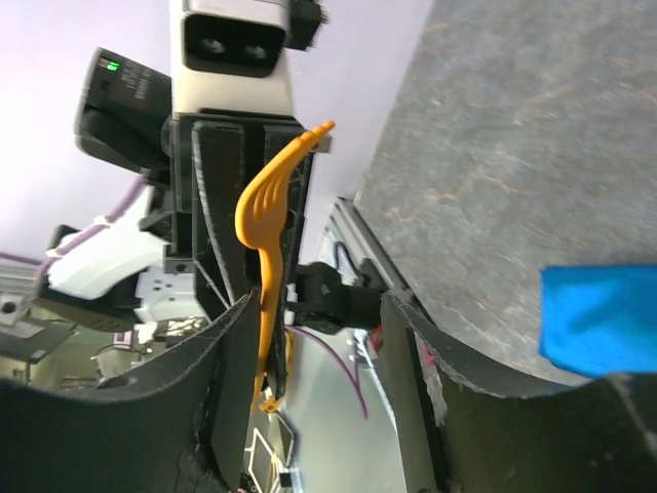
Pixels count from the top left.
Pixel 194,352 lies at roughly 92 mm from the camera.
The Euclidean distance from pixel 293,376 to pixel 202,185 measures 813 mm.
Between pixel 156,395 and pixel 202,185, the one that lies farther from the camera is pixel 202,185.
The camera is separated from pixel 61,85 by 610 mm.
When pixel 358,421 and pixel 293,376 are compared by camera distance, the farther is pixel 293,376.
